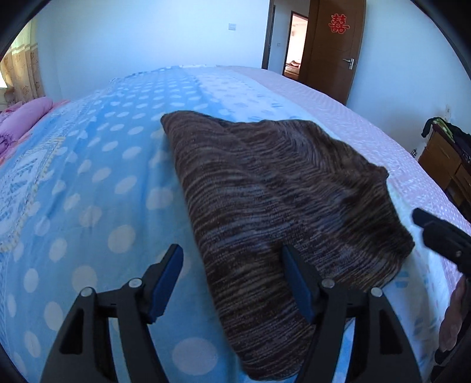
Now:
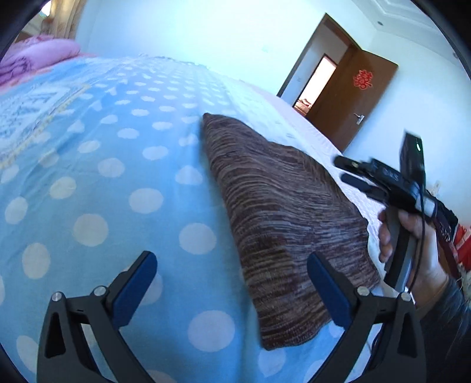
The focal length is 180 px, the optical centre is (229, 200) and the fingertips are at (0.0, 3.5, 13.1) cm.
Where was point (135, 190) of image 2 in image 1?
[112, 231]
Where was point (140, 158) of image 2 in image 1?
[113, 196]
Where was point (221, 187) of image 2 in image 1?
[187, 202]
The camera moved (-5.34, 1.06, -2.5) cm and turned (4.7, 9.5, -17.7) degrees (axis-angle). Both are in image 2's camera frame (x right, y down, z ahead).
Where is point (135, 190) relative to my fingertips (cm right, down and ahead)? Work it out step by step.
Same point in image 1: (112, 231)
Lens distortion: too large to triangulate
Estimated depth ≈ 14.5 cm
Right of the camera ≈ -8.4 cm
Down from the camera ≈ -0.9 cm
From the fingertips = (right, down, depth) - fingertips = (-8.4, -0.9, 14.5) - (0.0, 3.5, 13.1) = (-8.4, -4.4, 1.4) cm
Would closing now pinch that exact spot? no
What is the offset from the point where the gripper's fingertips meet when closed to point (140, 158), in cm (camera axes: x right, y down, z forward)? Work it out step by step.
Same point in image 1: (113, 196)
Lens distortion: too large to triangulate
Estimated depth ≈ 17.4 cm
Right of the camera ≈ -9.7 cm
Down from the camera ≈ -4.5 cm
From the fingertips = (right, down, depth) - fingertips = (-9.7, -4.5, 17.4) - (0.0, 3.5, 13.1) = (-9.7, -8.0, 4.3) cm
Would closing now pinch that exact spot? no
